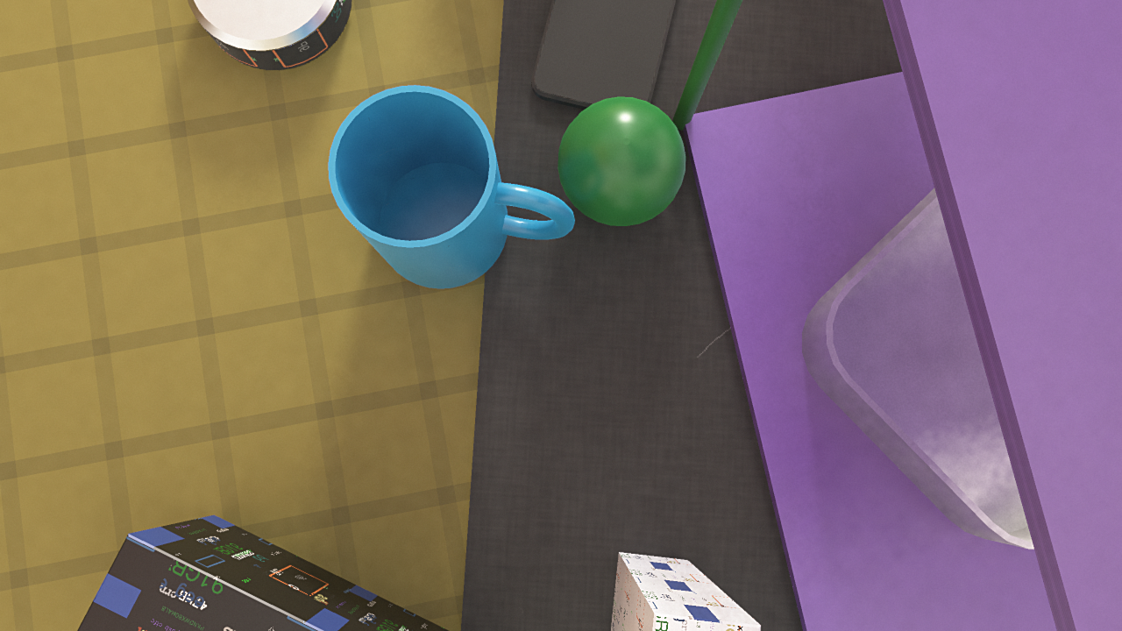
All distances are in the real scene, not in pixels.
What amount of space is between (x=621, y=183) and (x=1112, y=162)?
0.248m

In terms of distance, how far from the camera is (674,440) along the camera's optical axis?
0.487 metres

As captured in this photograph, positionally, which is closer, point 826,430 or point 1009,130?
point 1009,130

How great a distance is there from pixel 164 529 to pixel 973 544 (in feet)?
1.315

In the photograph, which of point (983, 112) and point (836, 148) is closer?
point (983, 112)

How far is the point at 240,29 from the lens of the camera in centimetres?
48.2

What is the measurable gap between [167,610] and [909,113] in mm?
447

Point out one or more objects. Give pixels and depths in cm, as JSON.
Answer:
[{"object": "ball", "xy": [621, 161], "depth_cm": 44.0}]

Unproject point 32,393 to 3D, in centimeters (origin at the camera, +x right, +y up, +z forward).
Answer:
(-28.6, -4.2, 49.0)

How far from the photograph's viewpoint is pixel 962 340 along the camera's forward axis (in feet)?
1.586

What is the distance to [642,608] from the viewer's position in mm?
345

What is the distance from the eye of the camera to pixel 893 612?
0.467 meters

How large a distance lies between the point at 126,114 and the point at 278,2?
4.41 inches

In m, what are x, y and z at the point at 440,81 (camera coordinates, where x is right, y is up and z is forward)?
(-0.069, 0.133, 0.516)

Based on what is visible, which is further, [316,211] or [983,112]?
[316,211]

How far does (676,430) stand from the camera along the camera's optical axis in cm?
48.7

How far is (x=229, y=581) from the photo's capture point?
0.383 metres

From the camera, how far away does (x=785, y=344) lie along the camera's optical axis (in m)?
0.485
